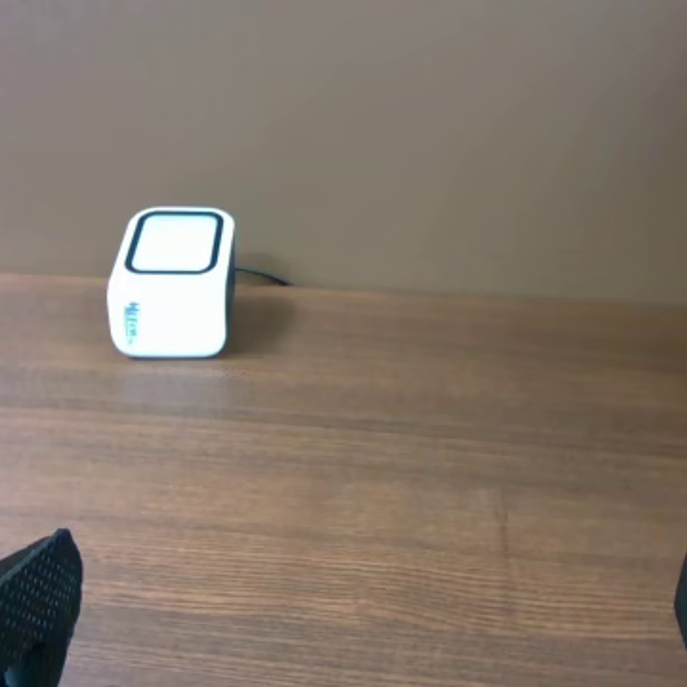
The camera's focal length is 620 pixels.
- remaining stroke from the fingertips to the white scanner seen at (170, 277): 38.4 cm
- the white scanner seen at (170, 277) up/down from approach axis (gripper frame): Down 8.3 cm
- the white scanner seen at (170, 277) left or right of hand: Left
